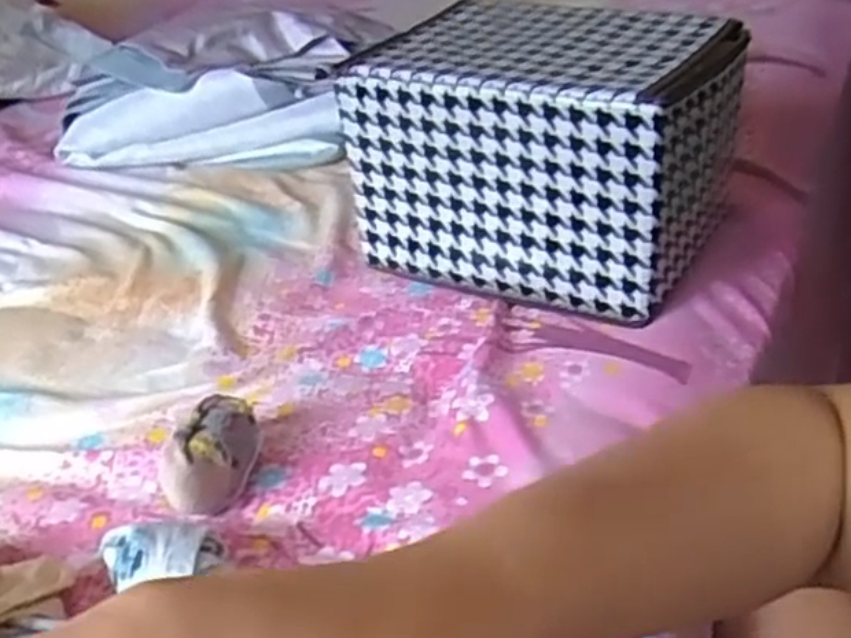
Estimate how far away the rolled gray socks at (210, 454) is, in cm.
54.9
